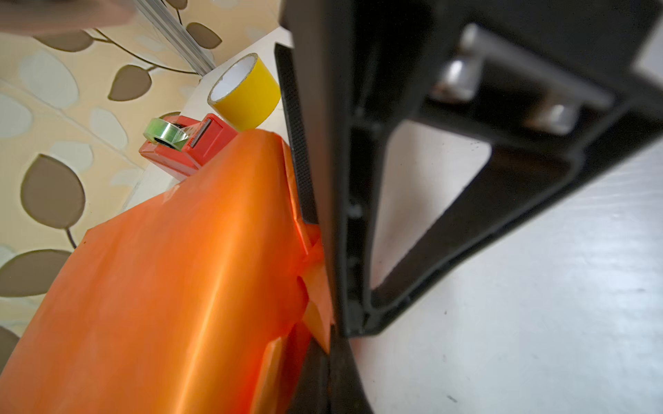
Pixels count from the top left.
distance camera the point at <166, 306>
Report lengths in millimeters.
89

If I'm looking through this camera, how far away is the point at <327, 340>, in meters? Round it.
0.08

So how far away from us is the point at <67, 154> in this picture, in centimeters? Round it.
41

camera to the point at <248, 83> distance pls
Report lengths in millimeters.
284

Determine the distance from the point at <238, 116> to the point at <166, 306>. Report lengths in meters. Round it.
0.27

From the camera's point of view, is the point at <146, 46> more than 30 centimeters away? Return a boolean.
True

